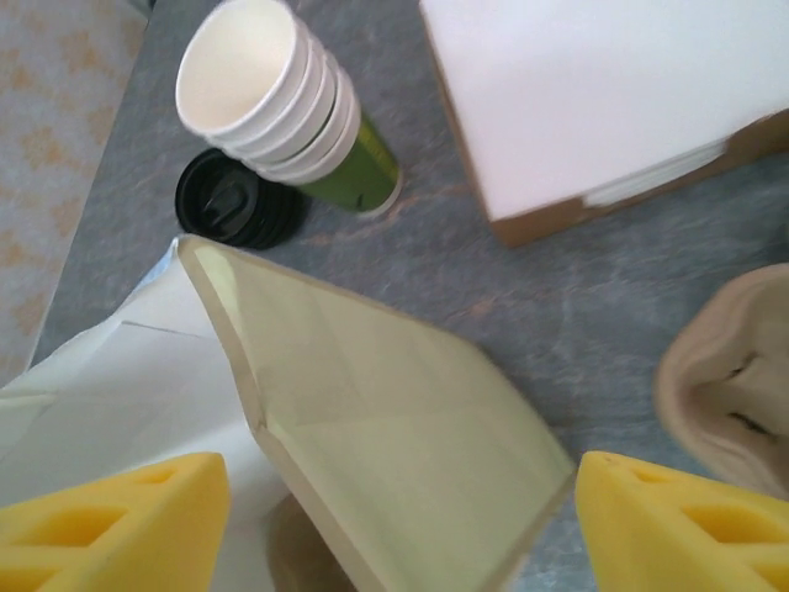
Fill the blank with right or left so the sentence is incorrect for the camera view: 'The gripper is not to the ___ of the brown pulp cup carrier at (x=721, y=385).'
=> left
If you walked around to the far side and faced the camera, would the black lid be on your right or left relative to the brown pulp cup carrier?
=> right
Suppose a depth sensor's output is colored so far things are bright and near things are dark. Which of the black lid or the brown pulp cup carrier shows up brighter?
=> the black lid
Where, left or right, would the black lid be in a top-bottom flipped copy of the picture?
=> left
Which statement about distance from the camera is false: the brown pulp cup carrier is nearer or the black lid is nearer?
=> the black lid is nearer
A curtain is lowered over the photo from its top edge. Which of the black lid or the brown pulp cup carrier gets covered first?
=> the black lid
